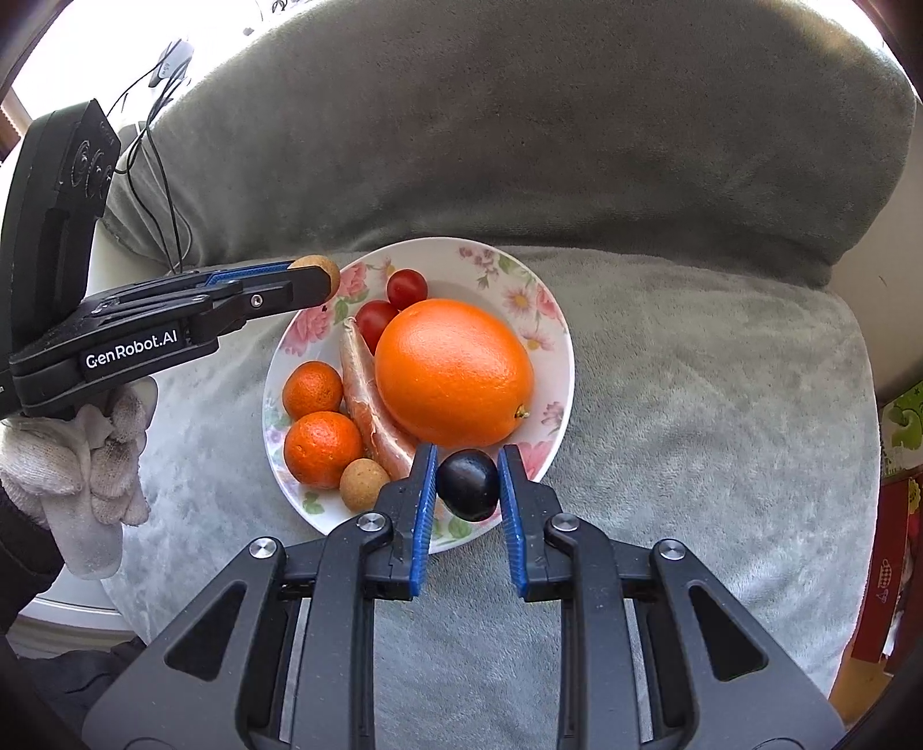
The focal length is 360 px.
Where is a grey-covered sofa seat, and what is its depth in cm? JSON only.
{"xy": [681, 162], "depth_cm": 15.0}
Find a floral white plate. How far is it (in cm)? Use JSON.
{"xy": [479, 274], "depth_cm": 20.2}
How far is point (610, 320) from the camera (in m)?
0.192
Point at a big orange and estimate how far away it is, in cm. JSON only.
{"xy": [453, 373], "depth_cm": 13.6}
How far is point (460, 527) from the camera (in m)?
0.143
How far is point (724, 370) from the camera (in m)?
0.161
